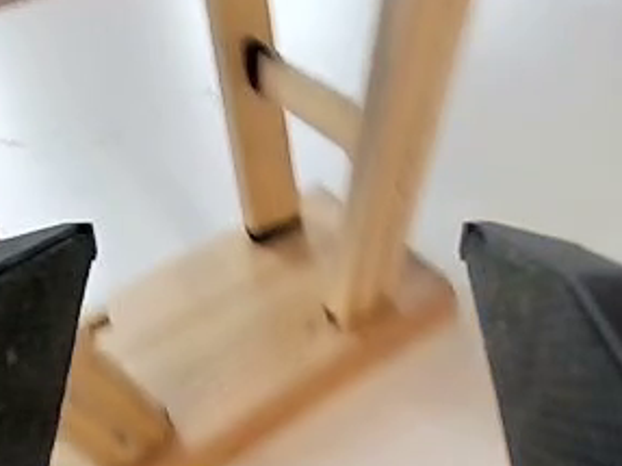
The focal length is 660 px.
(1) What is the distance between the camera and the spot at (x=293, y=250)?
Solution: 0.396 m
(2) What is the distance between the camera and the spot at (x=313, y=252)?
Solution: 0.391 m
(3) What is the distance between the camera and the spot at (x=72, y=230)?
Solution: 0.098 m
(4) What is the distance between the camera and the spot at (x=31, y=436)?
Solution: 0.083 m
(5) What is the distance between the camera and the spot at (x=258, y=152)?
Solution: 0.364 m
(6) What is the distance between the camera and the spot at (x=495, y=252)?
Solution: 0.091 m
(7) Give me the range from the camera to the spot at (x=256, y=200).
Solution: 0.385 m
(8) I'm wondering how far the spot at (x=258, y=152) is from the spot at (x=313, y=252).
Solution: 0.069 m
